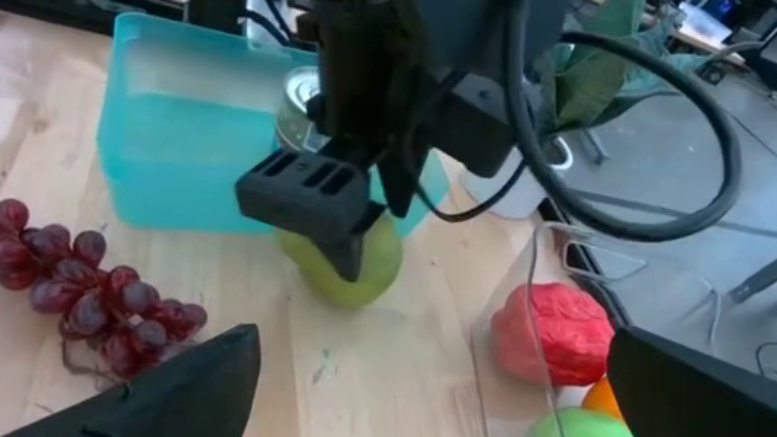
To line up with the pear at column 379, row 264, the gripper must shift left.
The axial distance from the jaws to the pear at column 379, row 264 is 8 in.
